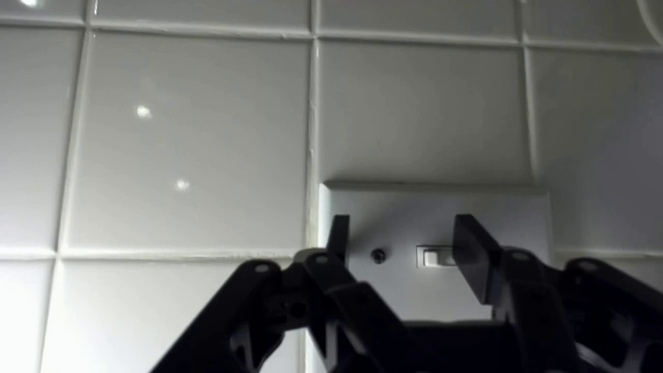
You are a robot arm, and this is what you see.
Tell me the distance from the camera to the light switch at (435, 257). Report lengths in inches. about 6.9 inches
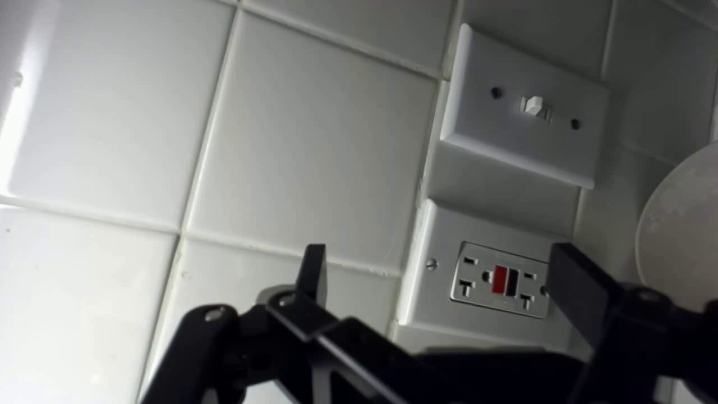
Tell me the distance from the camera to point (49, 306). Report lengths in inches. about 6.8 inches
